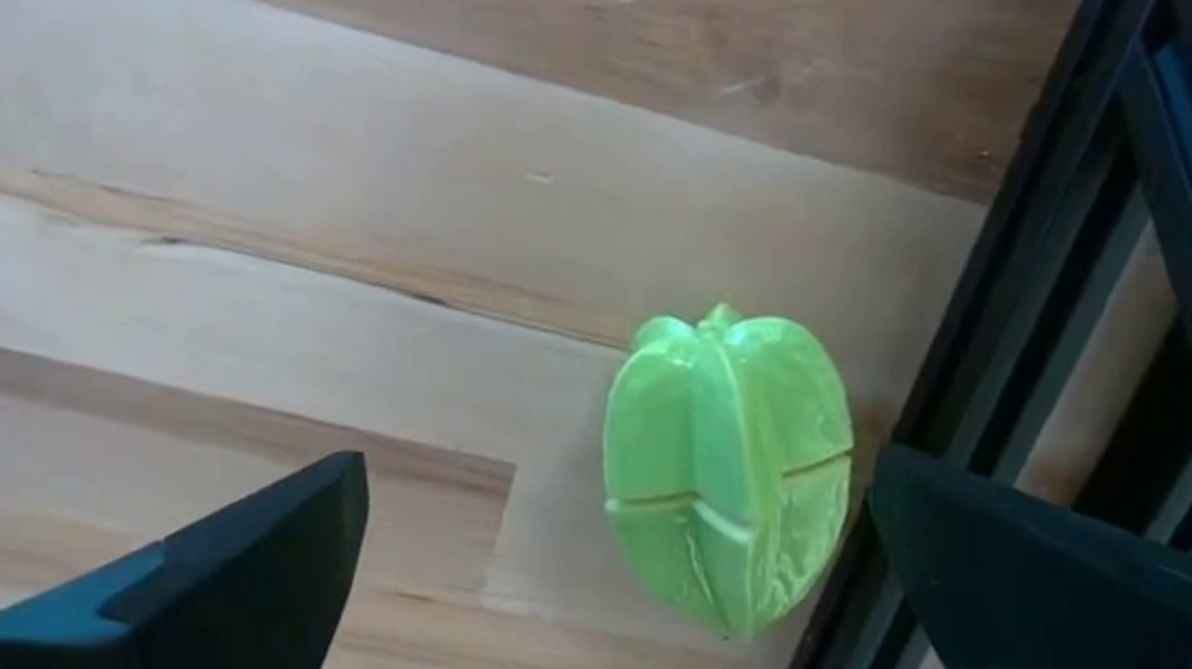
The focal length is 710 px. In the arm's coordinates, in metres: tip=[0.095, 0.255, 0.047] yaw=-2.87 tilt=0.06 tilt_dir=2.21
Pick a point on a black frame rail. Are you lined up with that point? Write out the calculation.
Black frame rail: at (1130, 153)
Spot straight below the gripper: (598, 336)
Error right in the picture ≈ 0.099 m
Error up in the picture ≈ 0.043 m
Picture right, in the arm's axes = (cos(yaw), sin(yaw)) = (cos(-2.87), sin(-2.87)) = (-0.963, -0.268)
Picture up, in the arm's axes = (-sin(yaw), cos(yaw)) = (0.268, -0.963)
Move = error right × picture right + error up × picture up = 0.099 × (-0.963, -0.268) + 0.043 × (0.268, -0.963) = (-0.084, -0.068) m
Goal = tip + move = (0.095, 0.255) + (-0.084, -0.068) = (0.011, 0.187) m
Distance to move = √((-0.084)² + (-0.068)²) = 0.108 m
Lined up (within 0.02 m)? 0.108 ≥ 0.02, so no
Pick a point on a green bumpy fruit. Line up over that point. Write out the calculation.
Green bumpy fruit: at (730, 428)
Spot straight below the gripper: (598, 336)
Error right in the picture ≈ 0.022 m
Error up in the picture ≈ -0.005 m
Picture right, in the arm's axes = (cos(yaw), sin(yaw)) = (cos(-2.87), sin(-2.87)) = (-0.963, -0.268)
Picture up, in the arm's axes = (-sin(yaw), cos(yaw)) = (0.268, -0.963)
Move = error right × picture right + error up × picture up = 0.022 × (-0.963, -0.268) + (-0.005) × (0.268, -0.963) = (-0.023, -0.001) m
Goal = tip + move = (0.095, 0.255) + (-0.023, -0.001) = (0.072, 0.254) m
Distance to move = √((-0.023)² + (-0.001)²) = 0.023 m
Already lined up (within 0.02 m)? 0.023 ≥ 0.02, so no
